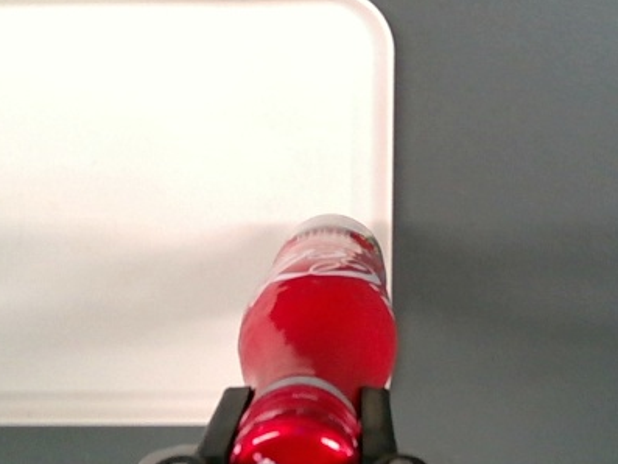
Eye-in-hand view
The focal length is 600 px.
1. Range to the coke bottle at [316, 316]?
17.5cm.
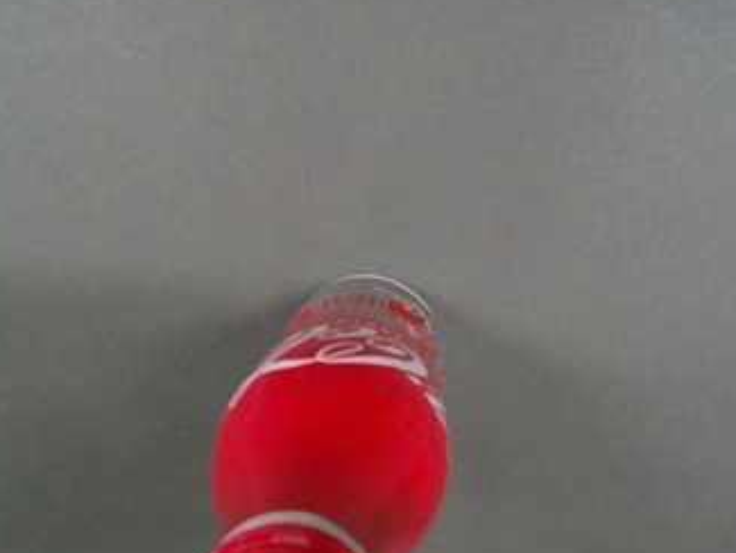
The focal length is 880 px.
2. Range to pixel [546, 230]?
28.7cm.
